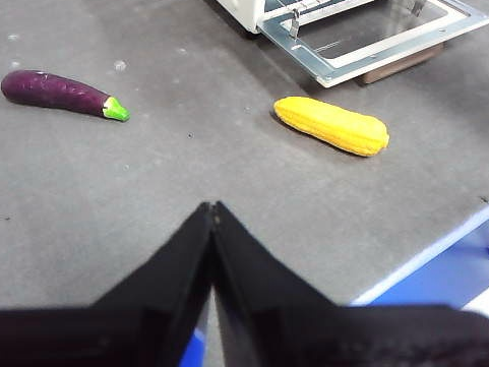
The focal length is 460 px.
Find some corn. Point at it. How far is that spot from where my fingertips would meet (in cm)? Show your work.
Where the fingertips would meet: at (214, 234), depth ≈ 12.3 cm
Corn: at (358, 133), depth ≈ 50.3 cm
Ahead = object depth - fingertip depth = 50.3 - 12.3 = 38.0 cm
Right of the fingertips ≈ 16.0 cm
Down from the fingertips ≈ -1.9 cm
Distance = √(ahead² + right² + down²) = √(38.0² + 16.0² + (-1.9)²) = 41.3 cm
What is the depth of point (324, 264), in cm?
43.8
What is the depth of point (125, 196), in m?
0.496
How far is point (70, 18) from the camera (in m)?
0.735
